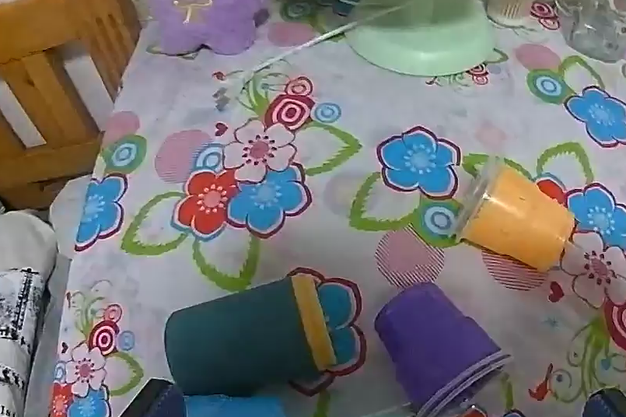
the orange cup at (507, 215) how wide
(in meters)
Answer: Approximately 0.057 m
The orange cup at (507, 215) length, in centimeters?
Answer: Approximately 8.1 cm
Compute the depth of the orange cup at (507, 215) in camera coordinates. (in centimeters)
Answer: Approximately 33.1 cm
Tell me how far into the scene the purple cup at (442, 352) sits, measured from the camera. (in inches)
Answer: Approximately 10.8 in
